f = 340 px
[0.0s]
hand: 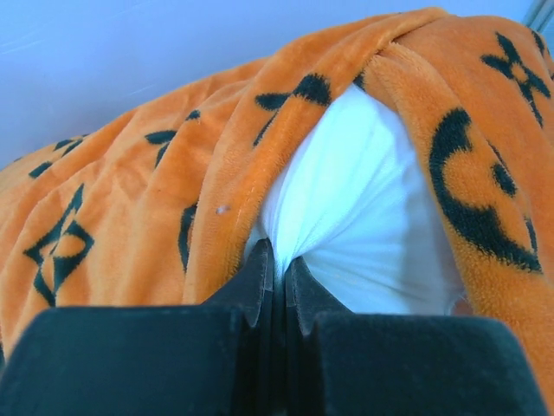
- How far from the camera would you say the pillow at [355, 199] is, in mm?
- 142 millimeters
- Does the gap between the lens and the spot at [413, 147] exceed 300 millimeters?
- no
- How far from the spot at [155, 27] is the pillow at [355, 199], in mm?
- 344 millimeters
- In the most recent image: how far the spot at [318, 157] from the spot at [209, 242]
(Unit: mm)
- 55 millimeters
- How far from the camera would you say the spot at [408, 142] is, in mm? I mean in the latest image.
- 147 millimeters
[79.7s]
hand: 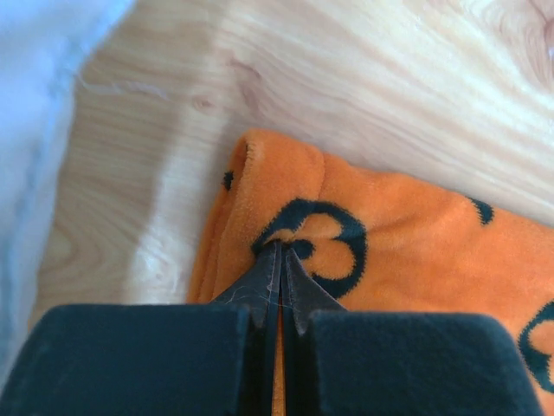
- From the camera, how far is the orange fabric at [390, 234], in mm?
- 161 millimeters
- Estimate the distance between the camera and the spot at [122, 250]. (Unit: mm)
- 140 millimeters
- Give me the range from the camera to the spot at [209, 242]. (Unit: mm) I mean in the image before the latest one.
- 128 millimeters
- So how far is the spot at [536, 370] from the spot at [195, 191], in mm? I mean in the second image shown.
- 218 millimeters
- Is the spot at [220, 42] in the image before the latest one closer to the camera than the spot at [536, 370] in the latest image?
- no
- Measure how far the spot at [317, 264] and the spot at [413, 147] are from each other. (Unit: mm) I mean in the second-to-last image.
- 65 millimeters
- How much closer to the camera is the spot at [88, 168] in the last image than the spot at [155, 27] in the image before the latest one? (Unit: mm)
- 236 millimeters
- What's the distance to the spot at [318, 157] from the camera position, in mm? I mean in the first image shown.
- 139 millimeters
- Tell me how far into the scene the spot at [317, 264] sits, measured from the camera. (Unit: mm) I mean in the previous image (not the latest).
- 139 millimeters
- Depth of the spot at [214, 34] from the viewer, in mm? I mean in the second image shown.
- 135 millimeters
